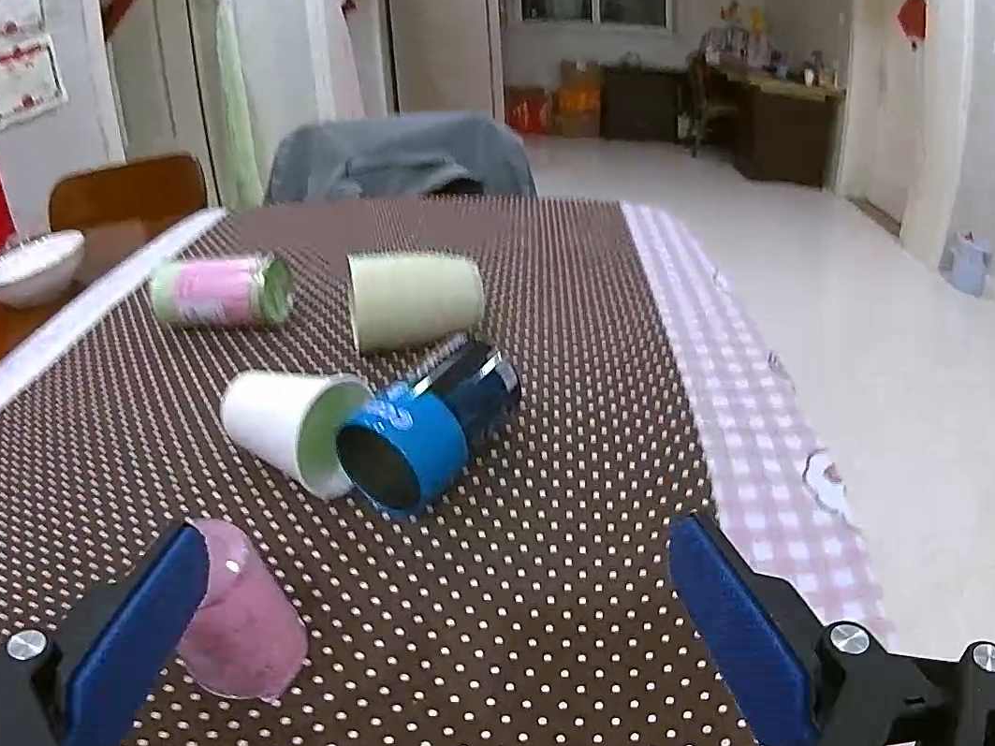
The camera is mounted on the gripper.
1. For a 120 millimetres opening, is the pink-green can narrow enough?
Yes.
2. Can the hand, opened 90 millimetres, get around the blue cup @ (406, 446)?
Yes.
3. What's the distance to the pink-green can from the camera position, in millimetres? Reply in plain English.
Close to 491 millimetres.
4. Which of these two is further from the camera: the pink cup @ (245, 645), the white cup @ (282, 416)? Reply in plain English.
The white cup lies farther out.
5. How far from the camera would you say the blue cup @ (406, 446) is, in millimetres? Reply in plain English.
Roughly 295 millimetres.
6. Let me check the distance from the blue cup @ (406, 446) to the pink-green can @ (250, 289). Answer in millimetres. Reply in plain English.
Just about 269 millimetres.
